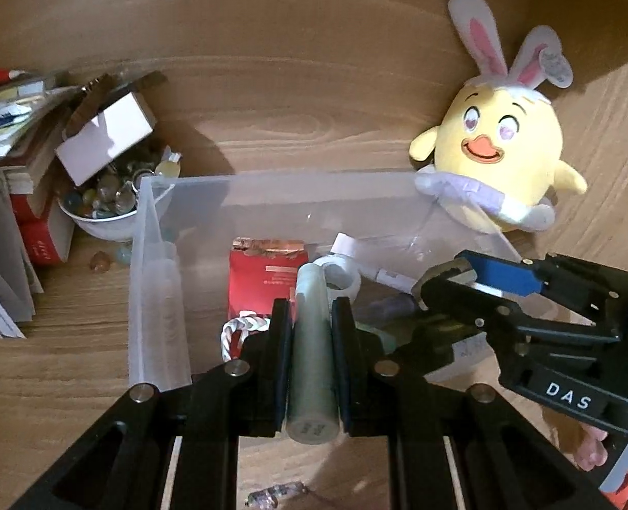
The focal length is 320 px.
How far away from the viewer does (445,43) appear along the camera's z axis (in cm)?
27.4

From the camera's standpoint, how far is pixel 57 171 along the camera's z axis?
175 millimetres

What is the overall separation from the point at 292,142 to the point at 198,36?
150 mm

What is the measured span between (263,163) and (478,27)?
0.939 feet

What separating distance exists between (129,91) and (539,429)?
411mm

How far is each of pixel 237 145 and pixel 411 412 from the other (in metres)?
0.289

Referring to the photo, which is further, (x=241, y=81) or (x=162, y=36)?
(x=241, y=81)

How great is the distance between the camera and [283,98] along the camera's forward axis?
0.902 feet

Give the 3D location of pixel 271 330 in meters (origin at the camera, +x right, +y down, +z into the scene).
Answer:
(-0.014, 0.025, 0.099)

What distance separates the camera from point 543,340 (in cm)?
10.3

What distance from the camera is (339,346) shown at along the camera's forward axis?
0.304 ft

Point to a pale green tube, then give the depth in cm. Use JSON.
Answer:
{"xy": [313, 347], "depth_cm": 10.1}

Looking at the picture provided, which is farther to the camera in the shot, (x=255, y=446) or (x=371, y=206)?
(x=371, y=206)

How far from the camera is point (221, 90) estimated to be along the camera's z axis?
246mm

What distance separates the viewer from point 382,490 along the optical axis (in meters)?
0.149

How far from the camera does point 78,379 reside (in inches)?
5.96

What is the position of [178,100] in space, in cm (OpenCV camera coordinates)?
(-12.2, -13.5, 23.7)

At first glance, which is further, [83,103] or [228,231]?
[228,231]
